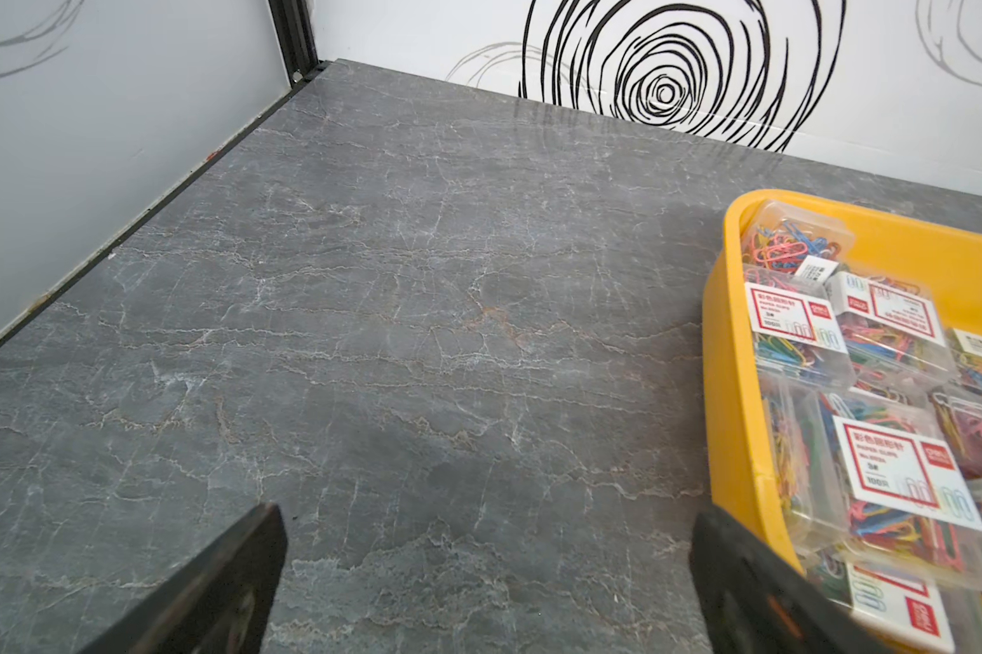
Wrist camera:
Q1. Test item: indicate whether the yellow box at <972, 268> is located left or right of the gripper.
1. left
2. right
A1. 2. right

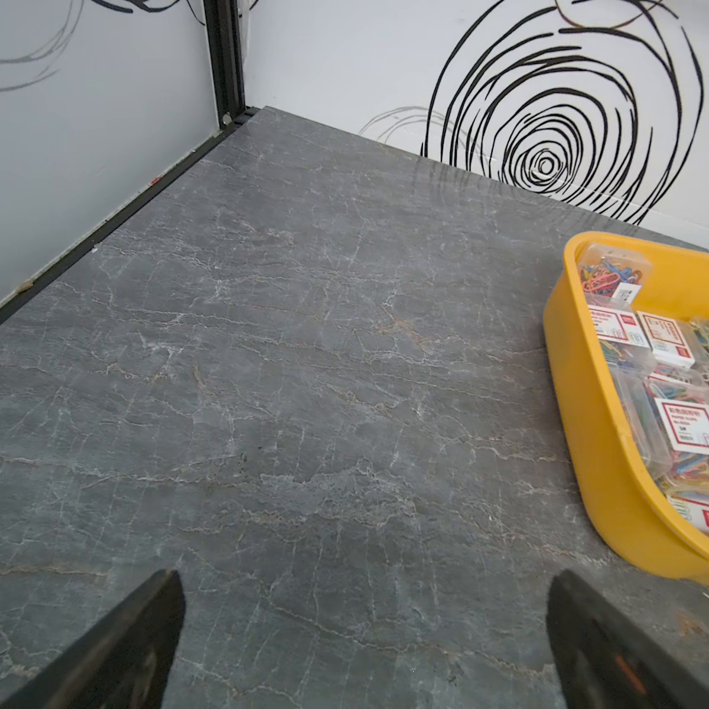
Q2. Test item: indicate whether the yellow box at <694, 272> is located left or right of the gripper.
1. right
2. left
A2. 1. right

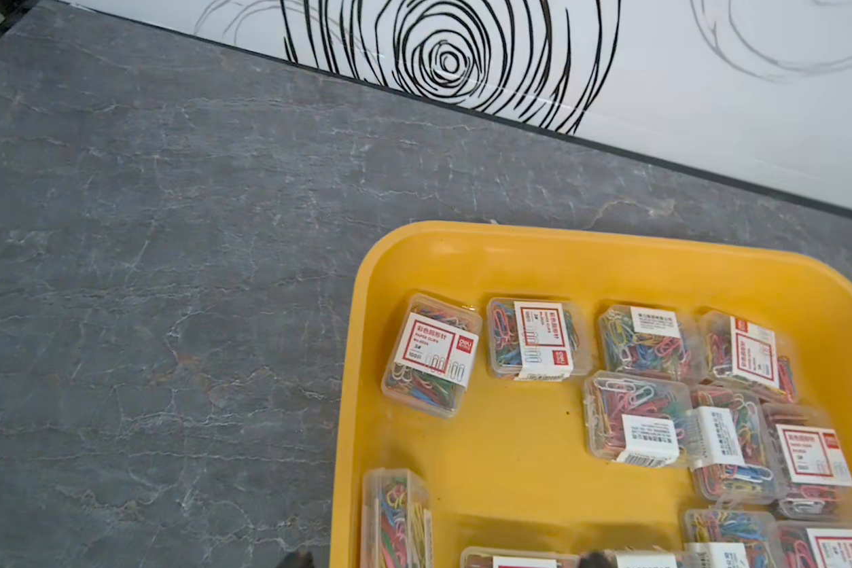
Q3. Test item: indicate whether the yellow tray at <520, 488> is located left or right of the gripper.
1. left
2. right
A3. 2. right

